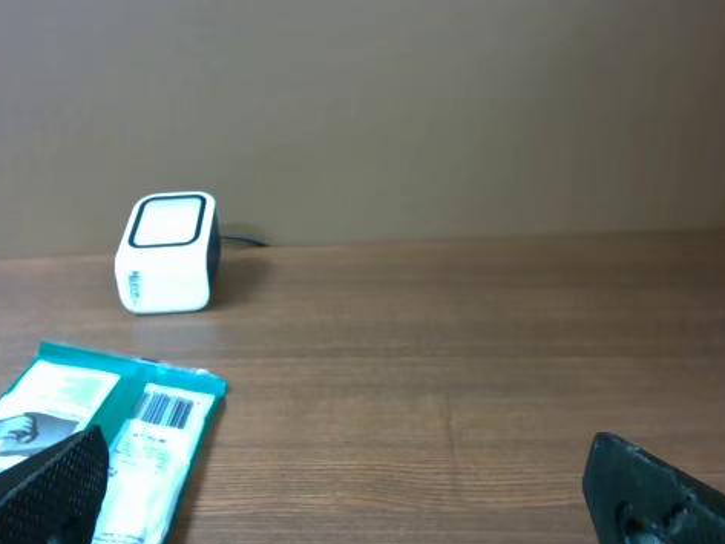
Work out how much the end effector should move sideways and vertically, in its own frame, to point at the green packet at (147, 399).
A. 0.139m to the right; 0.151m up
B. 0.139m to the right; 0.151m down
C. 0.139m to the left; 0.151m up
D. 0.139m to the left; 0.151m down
D.

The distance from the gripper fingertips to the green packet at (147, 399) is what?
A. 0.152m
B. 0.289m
B.

